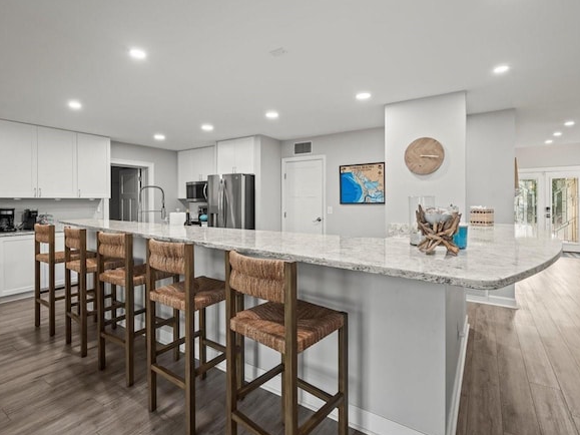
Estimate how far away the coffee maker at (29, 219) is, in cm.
457.8
